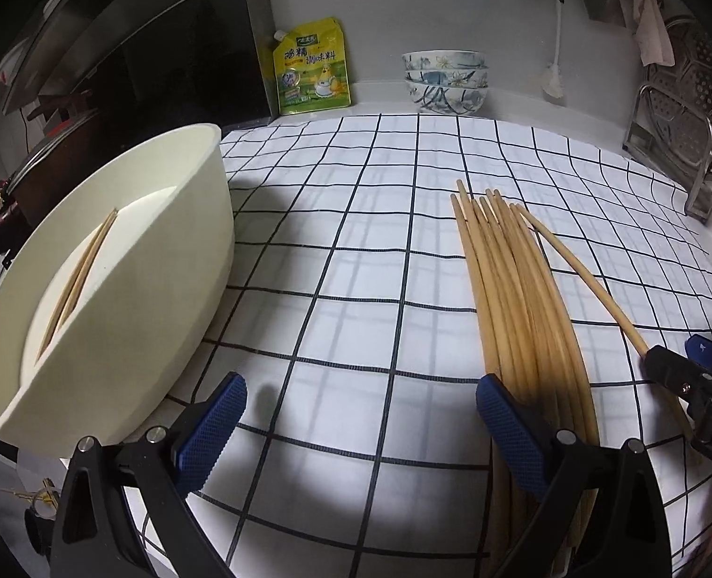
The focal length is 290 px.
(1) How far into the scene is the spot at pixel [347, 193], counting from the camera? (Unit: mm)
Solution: It's 221 mm away.
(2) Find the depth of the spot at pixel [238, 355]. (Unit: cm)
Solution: Somewhere near 13.7 cm.
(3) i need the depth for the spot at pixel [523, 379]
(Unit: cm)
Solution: Roughly 10.9 cm from the viewpoint.
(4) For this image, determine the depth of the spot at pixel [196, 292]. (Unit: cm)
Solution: Roughly 12.1 cm from the viewpoint.
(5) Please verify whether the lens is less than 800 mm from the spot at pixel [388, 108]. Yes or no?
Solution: Yes
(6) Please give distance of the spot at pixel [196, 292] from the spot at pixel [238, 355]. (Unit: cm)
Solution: I'd say 3.9 cm.
